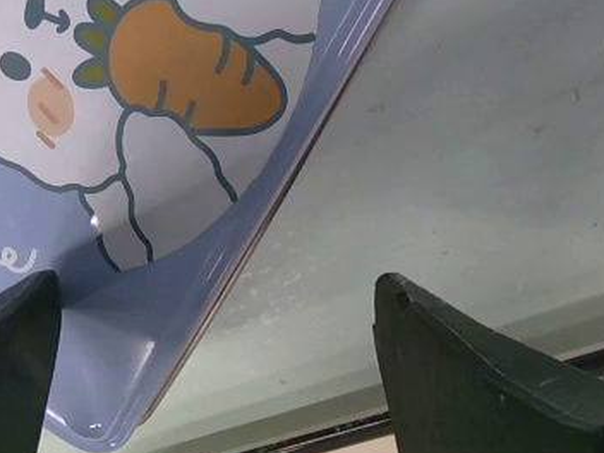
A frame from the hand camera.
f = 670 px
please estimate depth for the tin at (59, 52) 5.1 inches
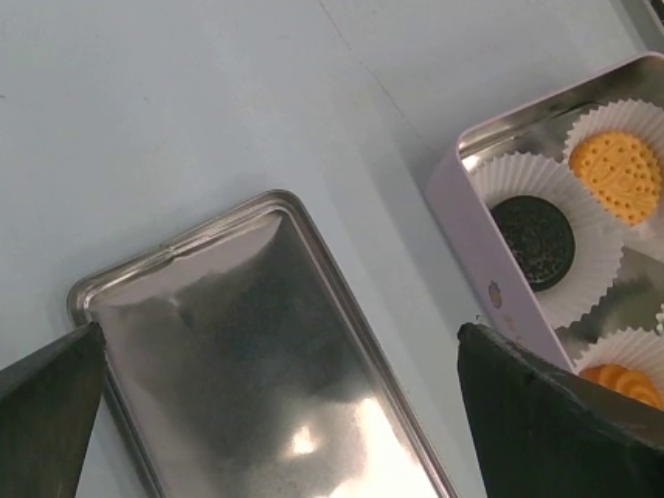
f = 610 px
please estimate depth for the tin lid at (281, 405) 10.7 inches
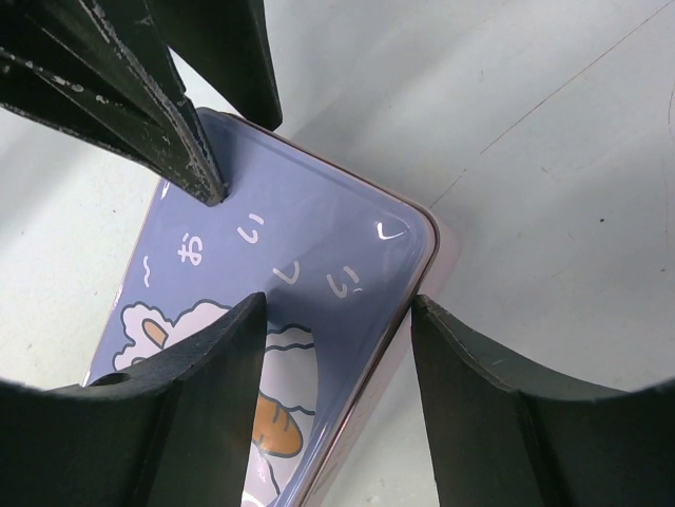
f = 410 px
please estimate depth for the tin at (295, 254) 5.8 inches
